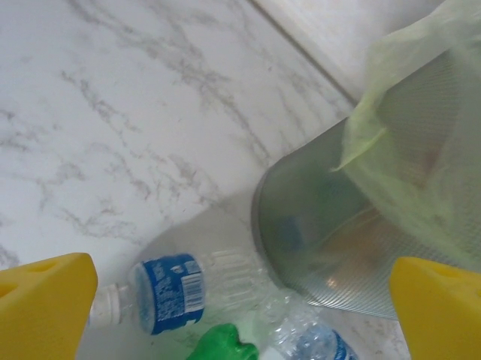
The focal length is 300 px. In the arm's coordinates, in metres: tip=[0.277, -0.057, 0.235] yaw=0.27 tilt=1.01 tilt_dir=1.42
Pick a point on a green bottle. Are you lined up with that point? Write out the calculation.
Green bottle: pixel (222, 349)
Spot straight below the gripper: (110, 280)
Gap right in the image ≈ 0.092 m
Gap up in the image ≈ -0.056 m
Image right, in the arm's axes = (cos(yaw), sin(yaw)) = (cos(0.27), sin(0.27)) = (0.964, 0.267)
Image up, in the arm's axes = (-sin(yaw), cos(yaw)) = (-0.267, 0.964)
Move = gap right * image right + gap up * image up = 0.092 * (0.964, 0.267) + (-0.056) * (-0.267, 0.964) = (0.104, -0.029) m
Target = tip + move = (0.277, -0.057) + (0.104, -0.029) = (0.381, -0.086) m
Distance to move = sqrt(0.104^2 + (-0.029)^2) = 0.108 m
Lined up (within 0.02 m)? 0.108 >= 0.02, so no
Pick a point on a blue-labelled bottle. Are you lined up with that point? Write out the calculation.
Blue-labelled bottle: pixel (168, 293)
Spot straight below the gripper: (110, 280)
Gap right in the image ≈ 0.033 m
Gap up in the image ≈ -0.010 m
Image right, in the arm's axes = (cos(yaw), sin(yaw)) = (cos(0.27), sin(0.27)) = (0.964, 0.267)
Image up, in the arm's axes = (-sin(yaw), cos(yaw)) = (-0.267, 0.964)
Move = gap right * image right + gap up * image up = 0.033 * (0.964, 0.267) + (-0.010) * (-0.267, 0.964) = (0.034, -0.001) m
Target = tip + move = (0.277, -0.057) + (0.034, -0.001) = (0.311, -0.058) m
Distance to move = sqrt(0.034^2 + (-0.001)^2) = 0.034 m
Lined up (within 0.02 m)? 0.034 >= 0.02, so no
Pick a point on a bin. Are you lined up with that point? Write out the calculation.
Bin: pixel (338, 224)
Spot straight below the gripper: (110, 280)
Gap right in the image ≈ 0.149 m
Gap up in the image ≈ 0.048 m
Image right, in the arm's axes = (cos(yaw), sin(yaw)) = (cos(0.27), sin(0.27)) = (0.964, 0.267)
Image up, in the arm's axes = (-sin(yaw), cos(yaw)) = (-0.267, 0.964)
Move = gap right * image right + gap up * image up = 0.149 * (0.964, 0.267) + 0.048 * (-0.267, 0.964) = (0.131, 0.086) m
Target = tip + move = (0.277, -0.057) + (0.131, 0.086) = (0.408, 0.029) m
Distance to move = sqrt(0.131^2 + 0.086^2) = 0.157 m
Lined up (within 0.02 m)? 0.157 >= 0.02, so no
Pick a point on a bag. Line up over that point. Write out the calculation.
Bag: pixel (399, 97)
Spot straight below the gripper: (110, 280)
Gap right in the image ≈ 0.130 m
Gap up in the image ≈ 0.123 m
Image right, in the arm's axes = (cos(yaw), sin(yaw)) = (cos(0.27), sin(0.27)) = (0.964, 0.267)
Image up, in the arm's axes = (-sin(yaw), cos(yaw)) = (-0.267, 0.964)
Move = gap right * image right + gap up * image up = 0.130 * (0.964, 0.267) + 0.123 * (-0.267, 0.964) = (0.092, 0.153) m
Target = tip + move = (0.277, -0.057) + (0.092, 0.153) = (0.369, 0.096) m
Distance to move = sqrt(0.092^2 + 0.153^2) = 0.179 m
Lined up already (within 0.02 m)? 0.179 >= 0.02, so no
